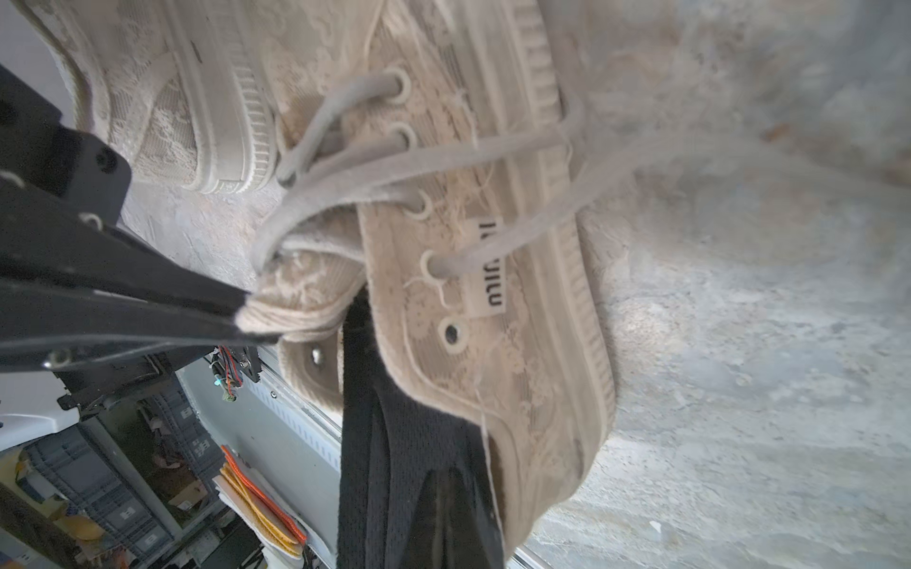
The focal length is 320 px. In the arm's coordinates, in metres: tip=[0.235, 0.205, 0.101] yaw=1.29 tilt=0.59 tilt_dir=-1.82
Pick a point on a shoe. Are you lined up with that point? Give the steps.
Shoe: at (162, 76)
Spot straight below the gripper: (541, 336)
Offset right in the picture ≈ -0.182 m
Offset up in the picture ≈ 0.109 m
Picture right, in the arm's axes = (cos(yaw), sin(yaw)) = (cos(1.29), sin(1.29)) = (0.277, 0.961)
Picture up, in the arm's axes = (-sin(yaw), cos(yaw)) = (-0.961, 0.277)
Move = offset right × picture right + offset up × picture up = -0.182 × (0.277, 0.961) + 0.109 × (-0.961, 0.277) = (-0.155, -0.145) m
New position = tip + move = (0.235, 0.205) + (-0.155, -0.145) = (0.080, 0.060) m
Length of the move = √((-0.155)² + (-0.145)²) = 0.212 m
Lined up (within 0.02 m)? 0.212 ≥ 0.02, so no
